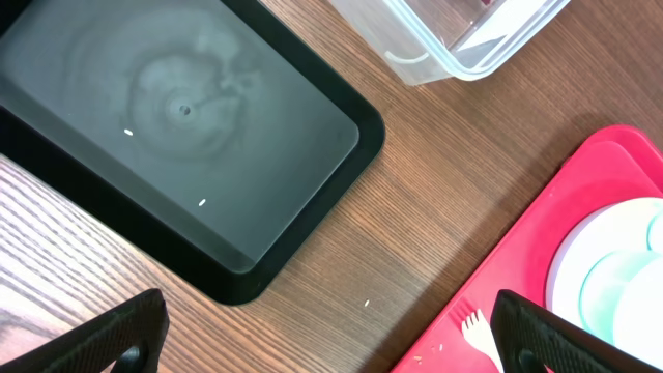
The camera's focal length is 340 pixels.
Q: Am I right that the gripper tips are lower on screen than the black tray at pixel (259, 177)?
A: Yes.
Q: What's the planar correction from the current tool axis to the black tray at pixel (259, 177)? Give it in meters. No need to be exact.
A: Shift 0.06 m left and 0.04 m down.
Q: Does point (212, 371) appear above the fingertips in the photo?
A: No.
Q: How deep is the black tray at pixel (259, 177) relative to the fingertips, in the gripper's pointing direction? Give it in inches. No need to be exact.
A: Roughly 7 in ahead of the tips.
